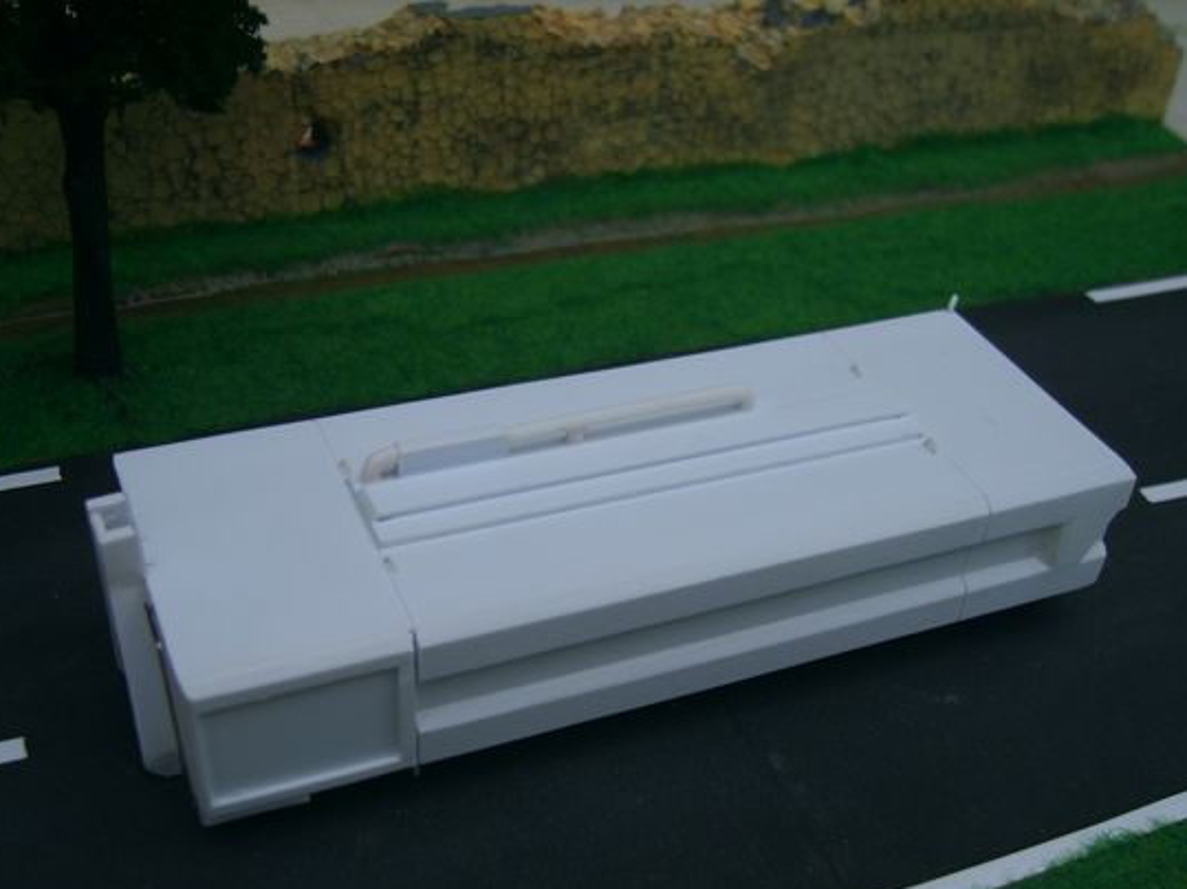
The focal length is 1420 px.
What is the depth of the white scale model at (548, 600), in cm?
12.8
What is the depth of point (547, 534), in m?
0.120
